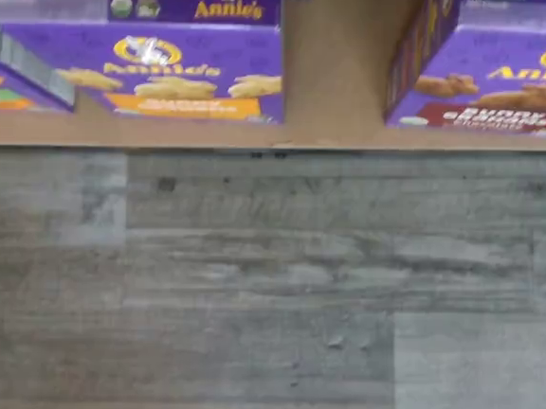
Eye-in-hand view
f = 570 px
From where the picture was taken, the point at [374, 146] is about 46.4 cm away.
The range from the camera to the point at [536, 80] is 32.5 cm.
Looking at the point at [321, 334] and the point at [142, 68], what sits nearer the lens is the point at [142, 68].
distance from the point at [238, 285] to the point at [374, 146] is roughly 17.8 cm
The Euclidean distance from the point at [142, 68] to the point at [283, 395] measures 32.3 cm.
